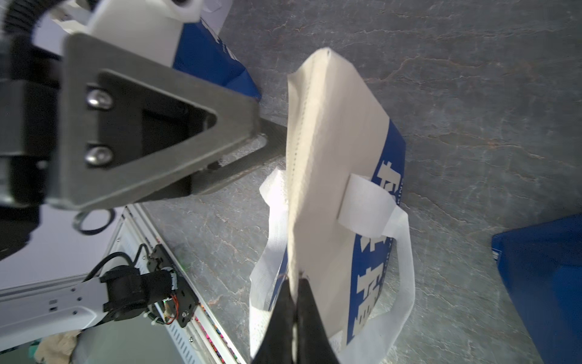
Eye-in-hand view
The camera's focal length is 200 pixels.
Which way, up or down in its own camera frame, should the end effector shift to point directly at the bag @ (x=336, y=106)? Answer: Up.
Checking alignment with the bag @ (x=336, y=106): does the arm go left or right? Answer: Right.
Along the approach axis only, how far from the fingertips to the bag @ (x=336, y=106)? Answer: ~2 centimetres.
